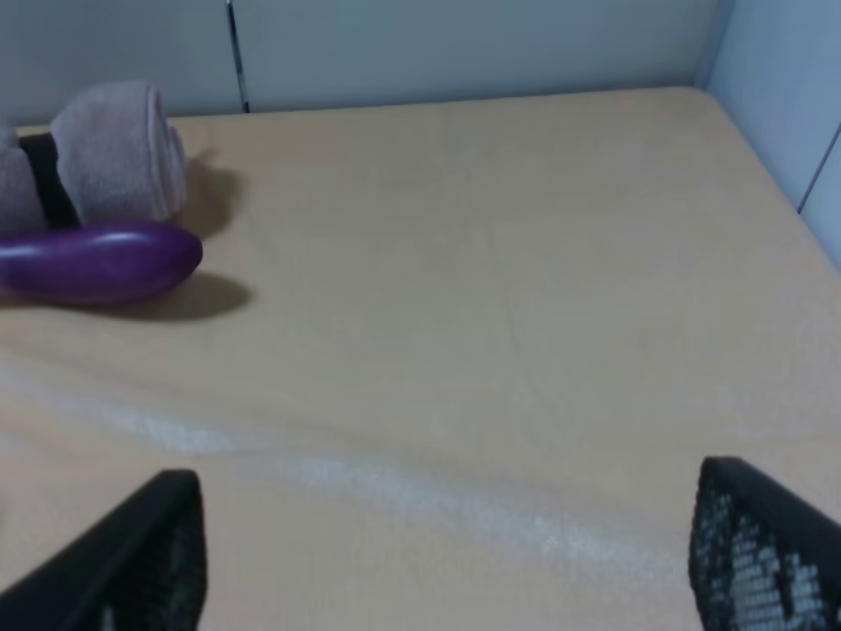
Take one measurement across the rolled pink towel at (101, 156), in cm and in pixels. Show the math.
Physical size ≈ 8.2 cm
Opposite edges: (56, 164), (181, 144)
Size in pixels = √((181 − 56)² + (164 − 144)²) = 127 px
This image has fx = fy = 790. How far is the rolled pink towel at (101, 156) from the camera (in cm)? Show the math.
Depth = focal length × physical size ÷ size in pixels = 790 × 8.2 ÷ 127 = 51.0 cm
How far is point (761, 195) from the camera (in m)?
0.599
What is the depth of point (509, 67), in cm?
70.3
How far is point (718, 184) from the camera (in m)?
0.609
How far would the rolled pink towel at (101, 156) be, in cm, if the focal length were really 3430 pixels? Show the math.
Depth = focal length × physical size ÷ size in pixels = 3430 × 8.2 ÷ 127 = 221.5 cm
